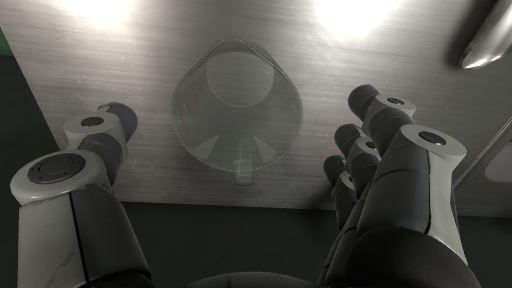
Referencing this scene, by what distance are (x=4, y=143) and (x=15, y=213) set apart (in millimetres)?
289

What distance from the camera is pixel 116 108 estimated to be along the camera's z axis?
13.7cm

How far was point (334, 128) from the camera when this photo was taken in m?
0.376

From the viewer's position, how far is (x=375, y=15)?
28.1 centimetres

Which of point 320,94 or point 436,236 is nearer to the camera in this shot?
point 436,236

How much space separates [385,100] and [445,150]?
0.161 feet

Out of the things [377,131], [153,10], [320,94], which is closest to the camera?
[377,131]

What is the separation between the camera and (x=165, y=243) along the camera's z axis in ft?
1.290

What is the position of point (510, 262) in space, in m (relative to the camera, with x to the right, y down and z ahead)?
(0.523, 0.244, 0.442)

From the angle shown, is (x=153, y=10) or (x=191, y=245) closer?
(x=153, y=10)

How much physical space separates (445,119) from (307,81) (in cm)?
26.2

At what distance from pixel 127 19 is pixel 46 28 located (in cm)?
10.5

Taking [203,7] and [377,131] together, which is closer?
[377,131]

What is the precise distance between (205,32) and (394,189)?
29.4 cm

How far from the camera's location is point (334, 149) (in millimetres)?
402

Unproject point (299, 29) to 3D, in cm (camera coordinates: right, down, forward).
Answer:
(5.8, -15.2, 28.6)

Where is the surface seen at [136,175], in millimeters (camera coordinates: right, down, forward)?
(-232, 61, 417)

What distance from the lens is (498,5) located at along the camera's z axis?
0.847 feet

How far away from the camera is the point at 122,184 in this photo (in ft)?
1.407

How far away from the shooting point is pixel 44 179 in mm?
79

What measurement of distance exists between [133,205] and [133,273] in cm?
45.6

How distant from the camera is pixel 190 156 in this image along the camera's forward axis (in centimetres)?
39.7

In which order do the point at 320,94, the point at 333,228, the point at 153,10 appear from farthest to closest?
the point at 333,228, the point at 320,94, the point at 153,10
